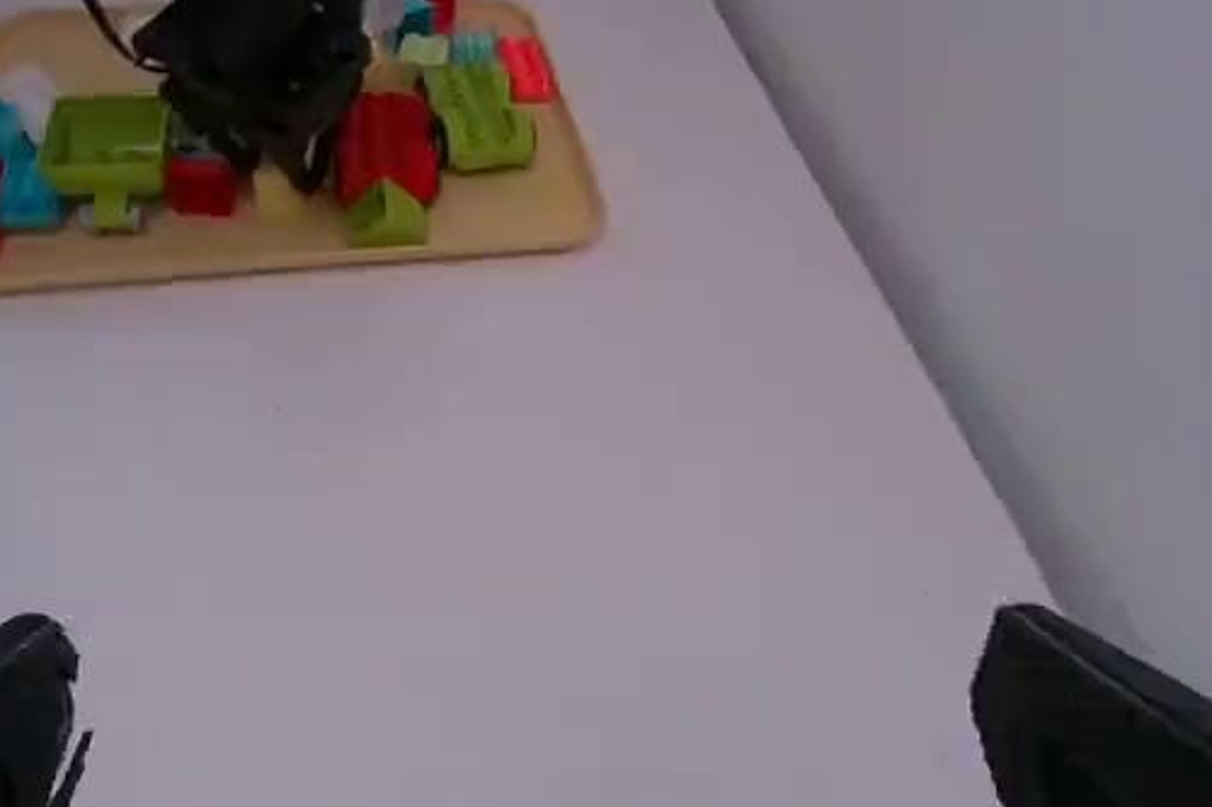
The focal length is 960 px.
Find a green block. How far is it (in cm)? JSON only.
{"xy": [389, 219], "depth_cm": 53.1}
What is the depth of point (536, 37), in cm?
70.2
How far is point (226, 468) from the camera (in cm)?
44.4
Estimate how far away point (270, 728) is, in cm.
36.9
